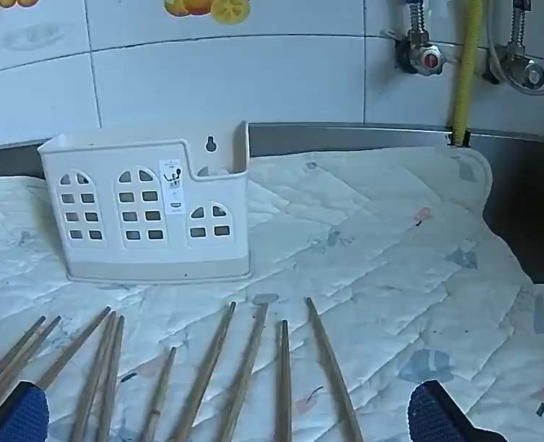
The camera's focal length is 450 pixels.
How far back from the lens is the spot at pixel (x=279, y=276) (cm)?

43.4 centimetres

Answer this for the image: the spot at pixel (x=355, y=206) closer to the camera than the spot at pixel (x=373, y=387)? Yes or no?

no

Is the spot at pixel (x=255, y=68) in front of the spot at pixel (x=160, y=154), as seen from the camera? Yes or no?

no

